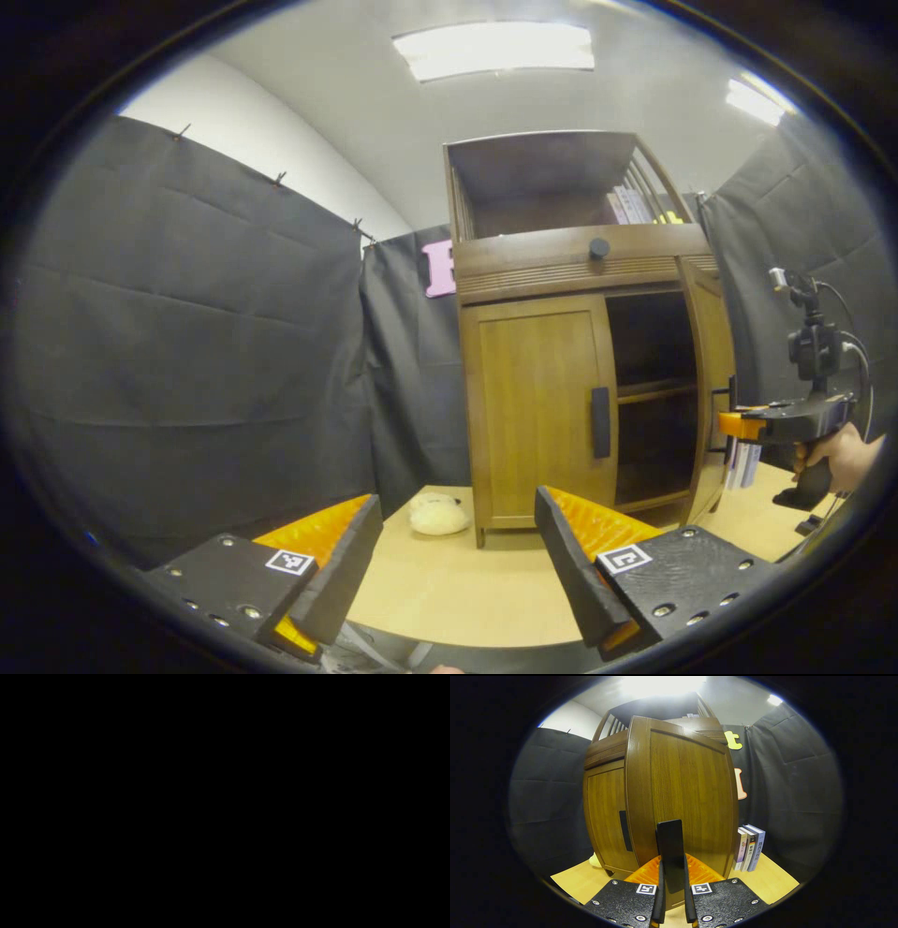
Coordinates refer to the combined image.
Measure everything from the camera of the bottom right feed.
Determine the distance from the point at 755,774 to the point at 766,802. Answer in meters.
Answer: 0.223 meters
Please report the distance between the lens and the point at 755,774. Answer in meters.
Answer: 0.555 meters
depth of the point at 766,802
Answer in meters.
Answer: 0.488 meters
